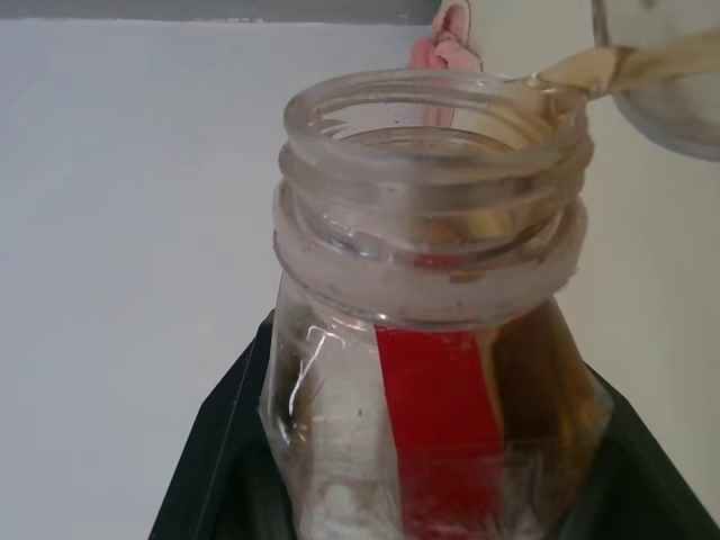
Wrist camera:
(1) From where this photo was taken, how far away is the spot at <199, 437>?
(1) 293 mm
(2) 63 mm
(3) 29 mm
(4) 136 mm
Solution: (2) 63 mm
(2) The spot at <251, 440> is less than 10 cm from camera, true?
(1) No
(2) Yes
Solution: (2) Yes
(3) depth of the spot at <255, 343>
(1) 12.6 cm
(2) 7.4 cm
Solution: (2) 7.4 cm
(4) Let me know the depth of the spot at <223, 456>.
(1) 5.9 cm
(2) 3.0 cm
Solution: (1) 5.9 cm
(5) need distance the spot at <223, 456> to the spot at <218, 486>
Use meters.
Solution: 0.004 m
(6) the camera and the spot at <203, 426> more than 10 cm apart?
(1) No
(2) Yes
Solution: (1) No
